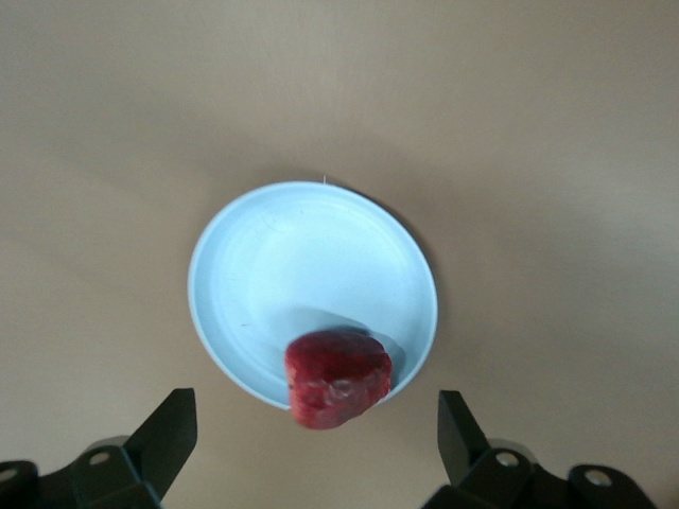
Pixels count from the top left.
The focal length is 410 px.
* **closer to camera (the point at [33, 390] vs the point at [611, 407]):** point at [611, 407]
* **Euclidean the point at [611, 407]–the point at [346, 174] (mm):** 283
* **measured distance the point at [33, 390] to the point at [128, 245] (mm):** 214
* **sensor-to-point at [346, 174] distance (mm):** 305
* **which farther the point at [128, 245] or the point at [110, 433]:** point at [110, 433]
